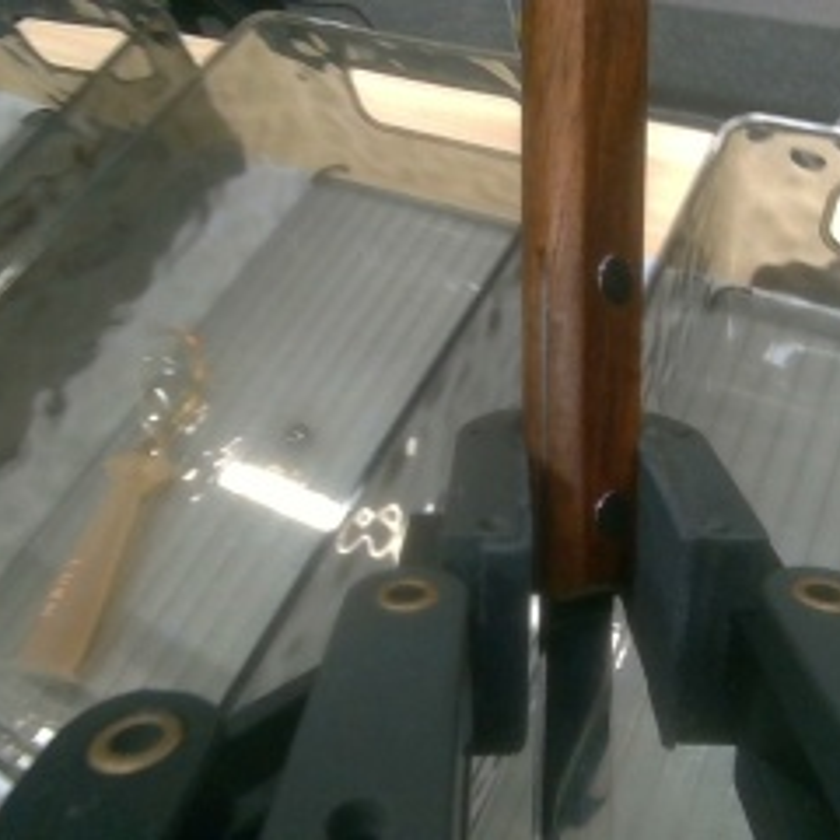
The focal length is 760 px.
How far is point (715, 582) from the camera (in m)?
0.071
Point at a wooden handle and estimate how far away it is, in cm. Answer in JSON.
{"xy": [138, 470], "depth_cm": 27.1}
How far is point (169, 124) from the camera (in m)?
0.275
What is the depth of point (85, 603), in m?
0.249
